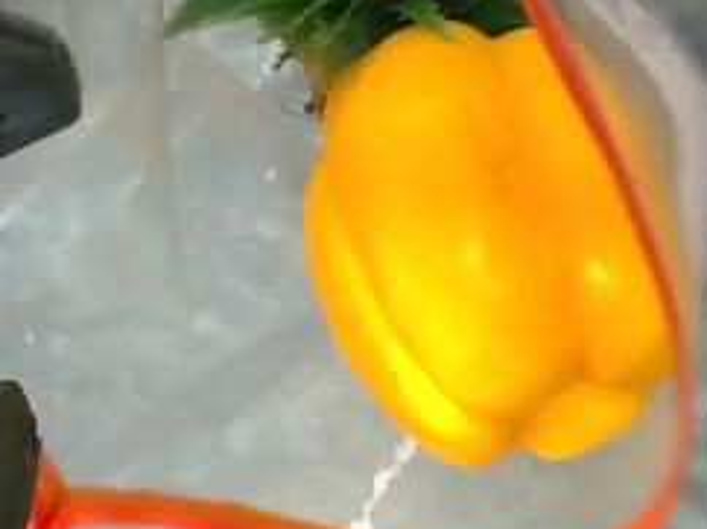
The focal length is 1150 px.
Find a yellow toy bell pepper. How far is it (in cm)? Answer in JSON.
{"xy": [486, 279], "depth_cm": 20.7}
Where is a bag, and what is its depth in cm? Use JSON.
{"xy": [264, 305], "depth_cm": 41.1}
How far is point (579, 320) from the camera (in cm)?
21.2
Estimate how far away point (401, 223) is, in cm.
21.2
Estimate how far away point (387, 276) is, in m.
0.215
